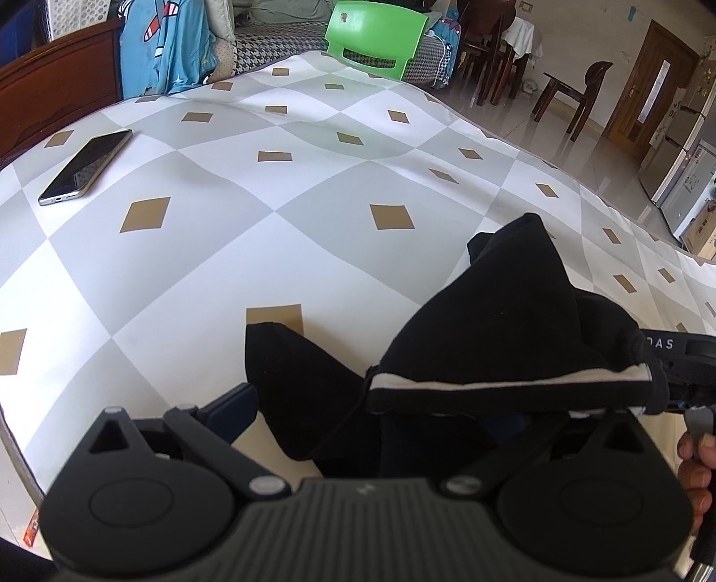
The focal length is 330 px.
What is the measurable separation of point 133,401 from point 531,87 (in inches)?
168.73

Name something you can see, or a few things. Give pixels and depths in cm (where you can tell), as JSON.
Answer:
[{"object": "green plastic chair", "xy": [376, 38], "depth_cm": 68.7}, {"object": "phone", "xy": [85, 168]}, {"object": "black garment", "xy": [483, 323]}, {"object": "wooden cabinet", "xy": [58, 98]}]

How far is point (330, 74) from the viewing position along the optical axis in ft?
2.26

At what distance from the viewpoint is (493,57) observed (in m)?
1.56

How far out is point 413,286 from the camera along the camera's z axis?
11.45 inches

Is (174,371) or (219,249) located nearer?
(174,371)

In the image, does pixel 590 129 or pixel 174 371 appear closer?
pixel 174 371

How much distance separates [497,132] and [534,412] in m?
1.90

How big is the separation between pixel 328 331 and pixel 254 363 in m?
0.06

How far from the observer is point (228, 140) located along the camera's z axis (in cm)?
37.3

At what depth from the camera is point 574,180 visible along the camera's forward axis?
64.3 cm

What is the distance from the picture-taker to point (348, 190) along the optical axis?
0.36 metres

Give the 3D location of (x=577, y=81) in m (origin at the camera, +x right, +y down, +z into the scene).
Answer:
(2.531, -2.702, 2.663)

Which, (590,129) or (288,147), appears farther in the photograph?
(590,129)

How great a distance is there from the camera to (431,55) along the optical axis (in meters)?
1.29

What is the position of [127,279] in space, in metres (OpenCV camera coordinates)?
(-0.188, -0.023, 0.215)

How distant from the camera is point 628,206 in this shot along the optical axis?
4.980 ft

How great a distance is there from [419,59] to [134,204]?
1541 mm
